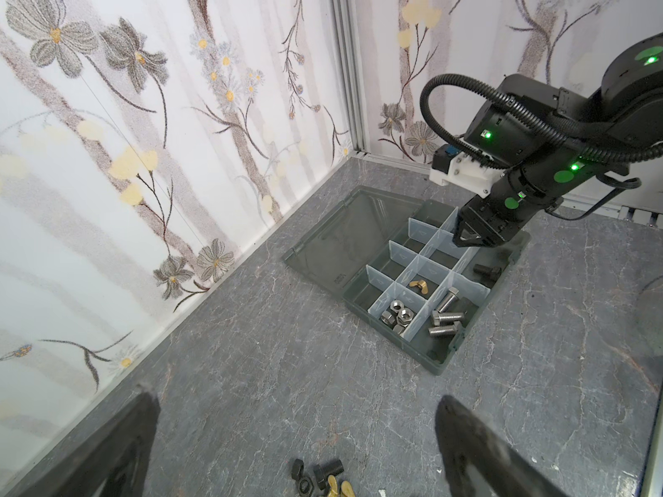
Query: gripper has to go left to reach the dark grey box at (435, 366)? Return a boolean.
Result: False
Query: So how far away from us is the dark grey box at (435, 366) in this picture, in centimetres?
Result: 40.6
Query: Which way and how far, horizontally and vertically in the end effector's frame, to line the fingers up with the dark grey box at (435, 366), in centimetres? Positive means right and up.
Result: 20.7, -24.2
